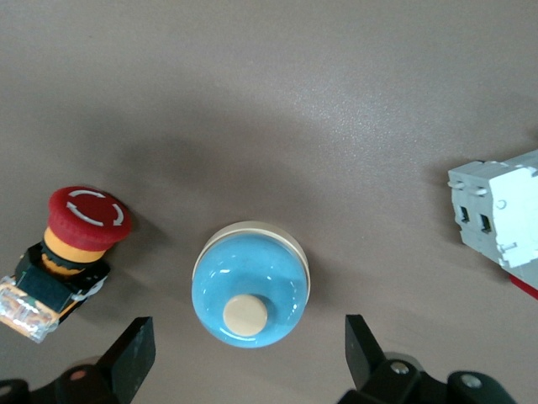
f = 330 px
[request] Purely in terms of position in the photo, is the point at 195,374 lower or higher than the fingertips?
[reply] The point at 195,374 is lower in the photo.
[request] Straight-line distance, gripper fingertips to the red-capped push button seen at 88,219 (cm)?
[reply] I'd put it at 9.1 centimetres.
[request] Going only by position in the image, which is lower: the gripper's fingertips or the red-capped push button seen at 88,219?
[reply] The gripper's fingertips are lower in the image.
